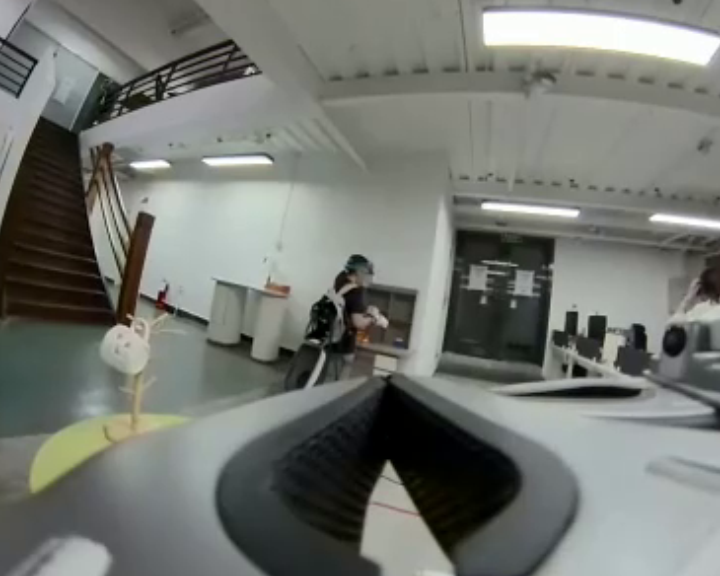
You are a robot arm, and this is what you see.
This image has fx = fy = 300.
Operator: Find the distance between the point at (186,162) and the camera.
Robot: Approximately 413.6 cm
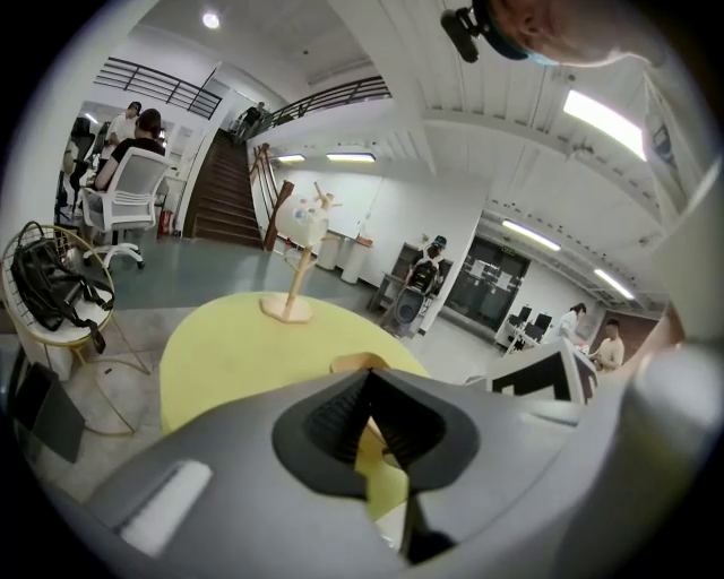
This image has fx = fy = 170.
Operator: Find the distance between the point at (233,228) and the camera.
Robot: Approximately 231.2 cm
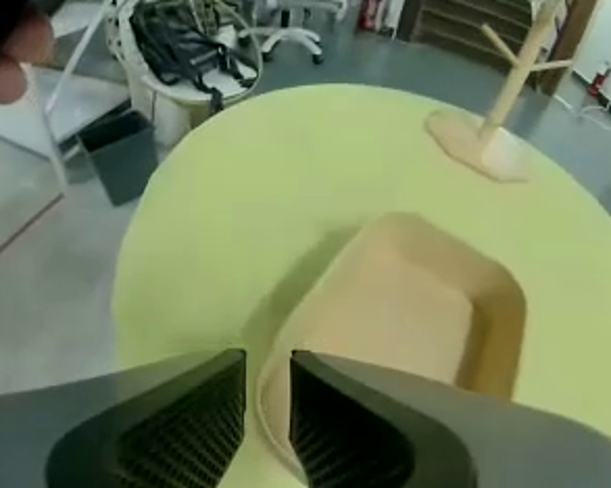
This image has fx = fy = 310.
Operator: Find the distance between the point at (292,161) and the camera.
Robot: Approximately 30.6 cm
